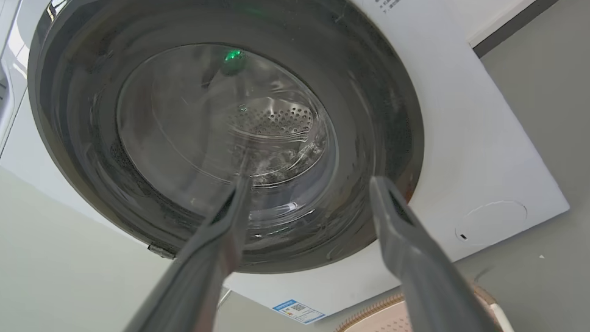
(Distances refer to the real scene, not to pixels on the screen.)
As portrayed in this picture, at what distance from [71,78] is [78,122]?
67 millimetres

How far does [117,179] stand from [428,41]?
1.509 feet

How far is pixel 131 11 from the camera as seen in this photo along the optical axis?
297mm

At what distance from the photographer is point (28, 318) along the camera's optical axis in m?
1.24

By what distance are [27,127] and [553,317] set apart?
0.83 metres

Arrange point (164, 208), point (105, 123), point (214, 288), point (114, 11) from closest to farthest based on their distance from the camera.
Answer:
point (214, 288) < point (114, 11) < point (105, 123) < point (164, 208)

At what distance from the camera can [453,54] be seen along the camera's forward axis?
322mm

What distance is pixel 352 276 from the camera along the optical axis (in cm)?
61.7

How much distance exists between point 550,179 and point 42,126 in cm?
71.3

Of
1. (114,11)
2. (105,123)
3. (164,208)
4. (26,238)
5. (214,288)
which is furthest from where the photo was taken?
(26,238)

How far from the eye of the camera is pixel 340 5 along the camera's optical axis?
263mm

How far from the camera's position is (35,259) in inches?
45.99

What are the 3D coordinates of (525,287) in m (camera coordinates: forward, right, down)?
(0.468, 0.379, 0.200)

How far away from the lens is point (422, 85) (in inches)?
13.57

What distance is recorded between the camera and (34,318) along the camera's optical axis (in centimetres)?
124.4

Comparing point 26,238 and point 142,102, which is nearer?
point 142,102

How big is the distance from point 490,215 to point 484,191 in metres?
0.06

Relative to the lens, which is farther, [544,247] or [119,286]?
[119,286]

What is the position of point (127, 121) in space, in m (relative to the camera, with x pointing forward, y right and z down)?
(0.410, -0.226, -0.061)

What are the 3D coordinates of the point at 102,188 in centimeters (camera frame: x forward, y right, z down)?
(45.8, -29.0, 3.3)

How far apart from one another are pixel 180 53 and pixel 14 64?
0.767 ft

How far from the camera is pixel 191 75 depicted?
1.296 feet

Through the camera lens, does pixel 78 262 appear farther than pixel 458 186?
Yes
